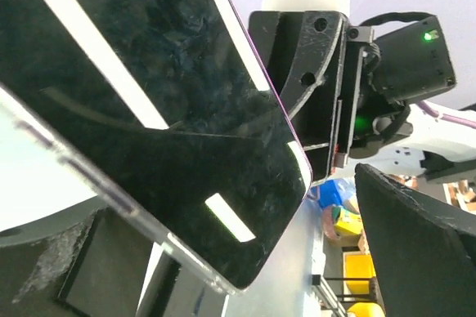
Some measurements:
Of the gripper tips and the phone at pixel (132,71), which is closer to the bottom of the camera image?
the gripper tips
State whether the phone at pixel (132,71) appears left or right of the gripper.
left
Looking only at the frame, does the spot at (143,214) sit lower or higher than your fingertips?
lower
